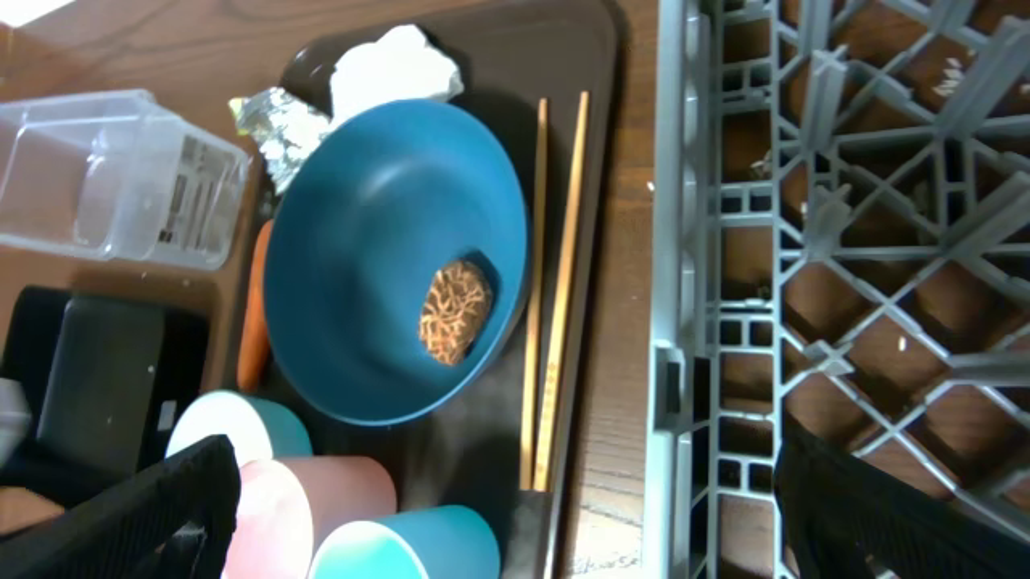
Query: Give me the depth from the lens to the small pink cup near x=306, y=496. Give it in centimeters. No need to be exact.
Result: 27 centimeters.
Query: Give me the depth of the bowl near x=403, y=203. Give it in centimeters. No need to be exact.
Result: 37 centimeters.
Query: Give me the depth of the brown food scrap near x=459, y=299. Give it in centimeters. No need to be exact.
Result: 32 centimeters.
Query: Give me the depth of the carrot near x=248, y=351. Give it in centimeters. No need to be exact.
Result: 41 centimeters.
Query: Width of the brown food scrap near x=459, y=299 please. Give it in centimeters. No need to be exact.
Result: 4 centimeters.
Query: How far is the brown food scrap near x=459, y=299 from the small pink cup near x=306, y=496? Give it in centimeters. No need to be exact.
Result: 13 centimeters.
